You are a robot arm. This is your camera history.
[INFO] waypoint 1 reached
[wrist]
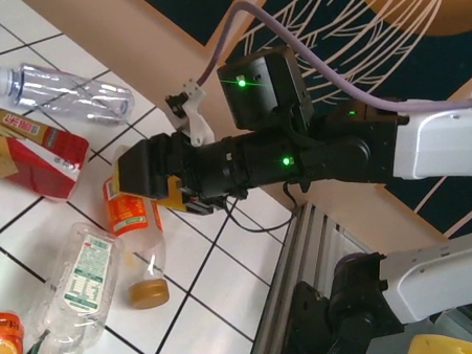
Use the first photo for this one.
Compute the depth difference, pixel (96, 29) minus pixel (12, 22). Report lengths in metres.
0.112 m.
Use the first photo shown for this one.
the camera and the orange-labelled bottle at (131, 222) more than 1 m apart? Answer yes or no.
No.
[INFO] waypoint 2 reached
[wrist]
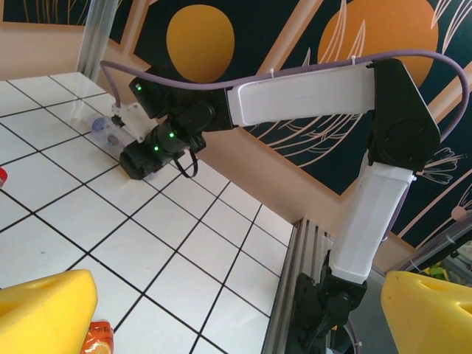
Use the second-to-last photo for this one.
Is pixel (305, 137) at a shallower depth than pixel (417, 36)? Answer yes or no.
Yes.
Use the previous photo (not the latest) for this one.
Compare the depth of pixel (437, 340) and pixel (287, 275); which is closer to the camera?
Pixel (437, 340).
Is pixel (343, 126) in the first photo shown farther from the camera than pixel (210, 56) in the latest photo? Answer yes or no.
No.
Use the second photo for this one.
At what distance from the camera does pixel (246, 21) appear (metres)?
0.651 m.
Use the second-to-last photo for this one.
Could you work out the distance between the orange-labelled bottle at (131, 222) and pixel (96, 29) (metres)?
0.463 m.
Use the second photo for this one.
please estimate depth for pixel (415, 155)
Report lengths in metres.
0.348 m.
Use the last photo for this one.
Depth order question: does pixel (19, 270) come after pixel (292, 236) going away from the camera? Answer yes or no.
No.
